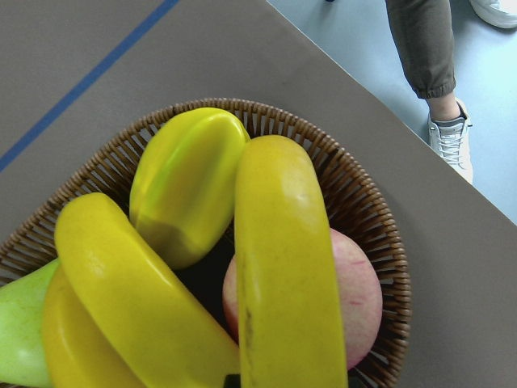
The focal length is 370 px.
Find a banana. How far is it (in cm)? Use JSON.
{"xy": [292, 341], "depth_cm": 12.8}
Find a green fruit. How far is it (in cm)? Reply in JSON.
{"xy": [22, 297], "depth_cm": 21.9}
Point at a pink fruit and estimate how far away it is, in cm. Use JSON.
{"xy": [358, 282], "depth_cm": 17.8}
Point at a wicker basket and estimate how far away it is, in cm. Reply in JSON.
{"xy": [359, 213], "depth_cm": 23.1}
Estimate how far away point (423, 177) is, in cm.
25.7
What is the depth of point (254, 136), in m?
0.26
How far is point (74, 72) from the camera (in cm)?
31.8
